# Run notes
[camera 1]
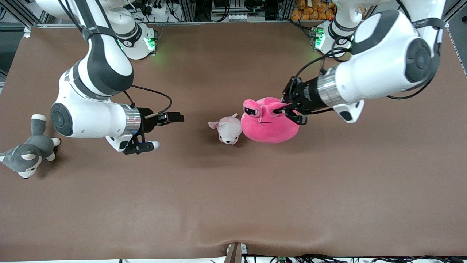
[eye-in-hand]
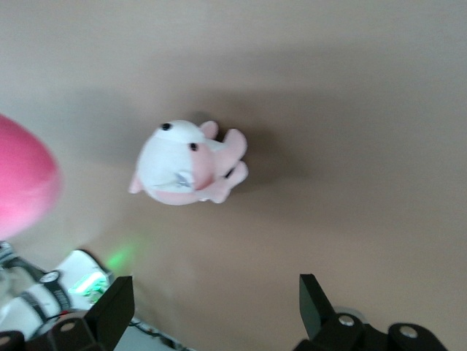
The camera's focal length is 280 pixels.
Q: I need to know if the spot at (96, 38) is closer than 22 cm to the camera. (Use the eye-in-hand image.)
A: No
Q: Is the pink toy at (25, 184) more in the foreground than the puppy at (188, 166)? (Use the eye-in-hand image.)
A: Yes
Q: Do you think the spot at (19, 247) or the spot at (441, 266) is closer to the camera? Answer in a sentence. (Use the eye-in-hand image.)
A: Depth-wise, of the spot at (19, 247) and the spot at (441, 266), the nearer is the spot at (441, 266).
